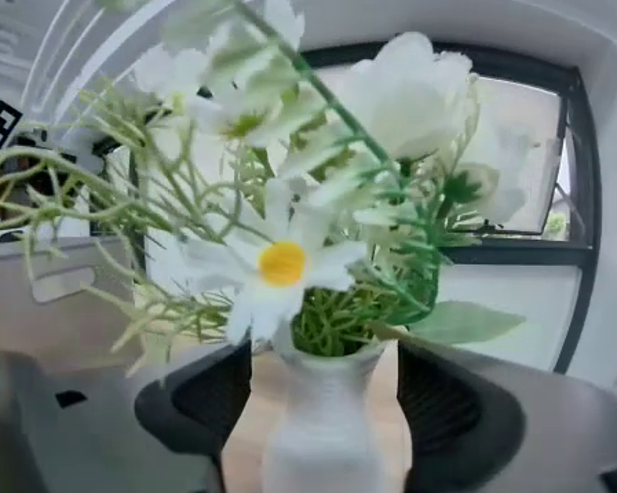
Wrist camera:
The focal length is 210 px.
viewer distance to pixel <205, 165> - 99.1cm
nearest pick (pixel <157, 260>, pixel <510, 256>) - Pixel <510, 256>
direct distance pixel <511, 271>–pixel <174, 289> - 175.9cm
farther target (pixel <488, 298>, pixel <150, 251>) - Pixel <150, 251>
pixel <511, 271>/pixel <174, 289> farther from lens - Pixel <174, 289>
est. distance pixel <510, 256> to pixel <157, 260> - 185.4cm
